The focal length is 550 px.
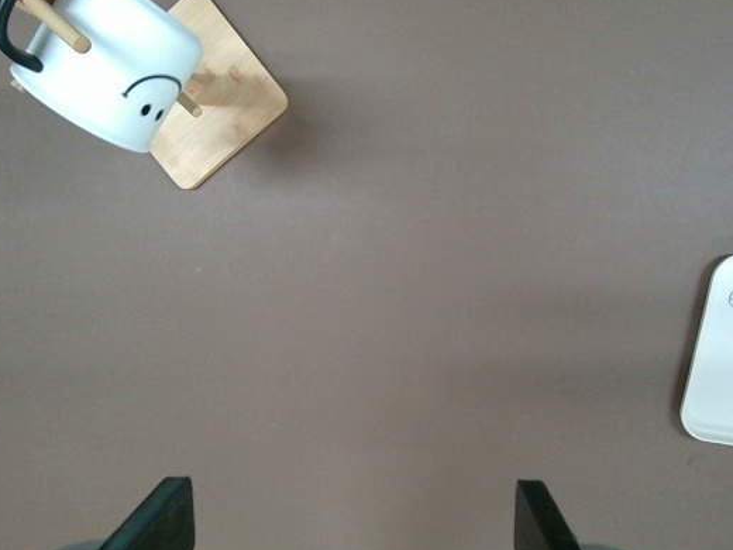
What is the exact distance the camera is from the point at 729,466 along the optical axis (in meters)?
0.613

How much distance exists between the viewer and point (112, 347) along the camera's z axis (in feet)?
2.195

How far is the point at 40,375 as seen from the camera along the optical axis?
68.0 cm

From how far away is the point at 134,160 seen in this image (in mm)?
648

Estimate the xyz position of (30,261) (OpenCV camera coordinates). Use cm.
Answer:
(-40.2, -1.5, 66.9)

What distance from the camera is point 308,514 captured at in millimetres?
665

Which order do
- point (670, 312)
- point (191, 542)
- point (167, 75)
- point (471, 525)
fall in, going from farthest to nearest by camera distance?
point (471, 525), point (670, 312), point (167, 75), point (191, 542)

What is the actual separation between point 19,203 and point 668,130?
0.751m

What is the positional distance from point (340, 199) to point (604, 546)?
52.5 centimetres

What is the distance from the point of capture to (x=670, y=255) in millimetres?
602

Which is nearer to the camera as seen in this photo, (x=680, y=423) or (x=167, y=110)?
(x=167, y=110)

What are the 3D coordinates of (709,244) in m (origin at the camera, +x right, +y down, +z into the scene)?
(0.387, -0.034, 0.597)

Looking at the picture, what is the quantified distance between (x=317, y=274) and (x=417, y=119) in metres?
0.208

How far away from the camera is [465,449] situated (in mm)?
640

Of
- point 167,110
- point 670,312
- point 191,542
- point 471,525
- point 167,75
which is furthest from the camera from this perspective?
point 471,525

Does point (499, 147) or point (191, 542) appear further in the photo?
point (499, 147)

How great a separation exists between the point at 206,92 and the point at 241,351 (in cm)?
29.8

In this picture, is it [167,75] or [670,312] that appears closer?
[167,75]

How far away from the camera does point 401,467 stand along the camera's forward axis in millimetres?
649

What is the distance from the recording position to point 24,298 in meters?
0.673

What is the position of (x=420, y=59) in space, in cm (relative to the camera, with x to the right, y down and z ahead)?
(6.1, -23.6, 61.0)

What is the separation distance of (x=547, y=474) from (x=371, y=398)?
23.1 centimetres

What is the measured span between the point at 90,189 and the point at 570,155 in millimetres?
552
